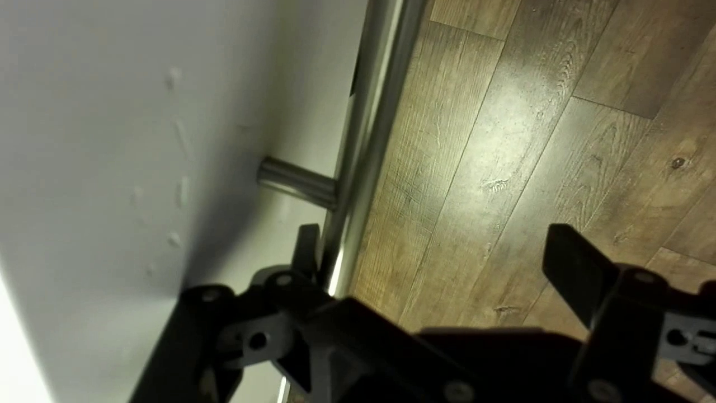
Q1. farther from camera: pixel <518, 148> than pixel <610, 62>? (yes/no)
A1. yes

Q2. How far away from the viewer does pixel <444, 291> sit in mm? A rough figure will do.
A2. 1111mm

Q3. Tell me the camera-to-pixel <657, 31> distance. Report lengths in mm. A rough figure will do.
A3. 700mm

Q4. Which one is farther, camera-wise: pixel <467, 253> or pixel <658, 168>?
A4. pixel <467, 253>

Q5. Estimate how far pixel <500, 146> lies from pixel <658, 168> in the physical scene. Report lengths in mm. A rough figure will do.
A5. 294mm

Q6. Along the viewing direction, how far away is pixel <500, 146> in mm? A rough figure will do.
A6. 880mm

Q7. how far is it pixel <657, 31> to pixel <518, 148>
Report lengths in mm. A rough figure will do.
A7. 299mm

